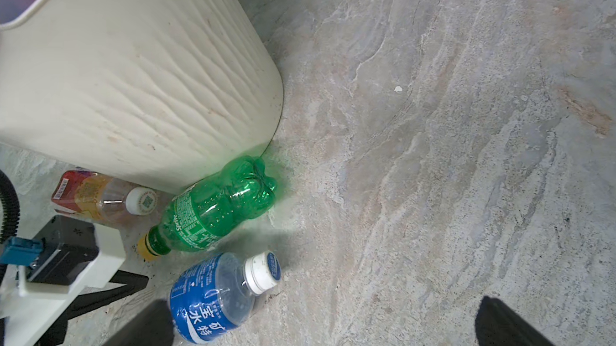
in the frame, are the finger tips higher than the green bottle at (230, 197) Nope
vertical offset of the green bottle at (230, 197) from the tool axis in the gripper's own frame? 9.5cm down
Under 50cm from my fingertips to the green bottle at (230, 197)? Yep
